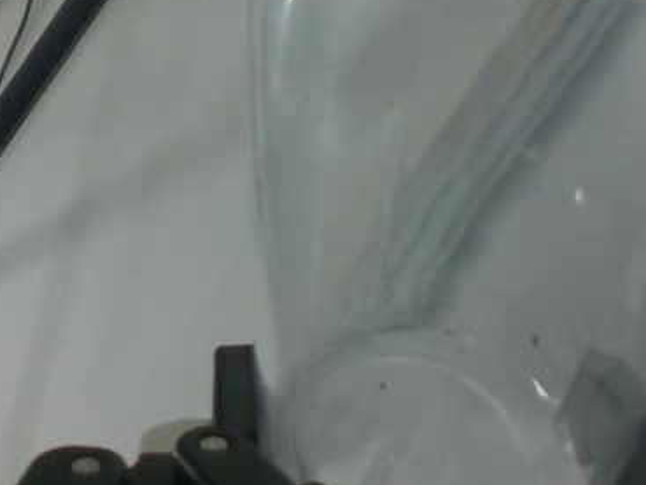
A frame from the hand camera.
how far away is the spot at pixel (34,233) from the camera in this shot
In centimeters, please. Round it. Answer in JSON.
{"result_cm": 181}

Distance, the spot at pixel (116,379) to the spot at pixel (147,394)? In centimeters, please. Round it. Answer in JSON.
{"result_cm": 9}

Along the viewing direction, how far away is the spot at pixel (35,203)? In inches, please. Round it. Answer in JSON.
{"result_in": 73}

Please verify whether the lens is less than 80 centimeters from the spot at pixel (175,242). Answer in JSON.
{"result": false}

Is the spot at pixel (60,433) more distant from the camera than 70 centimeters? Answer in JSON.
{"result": true}

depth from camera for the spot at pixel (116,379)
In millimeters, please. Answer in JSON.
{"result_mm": 1340}

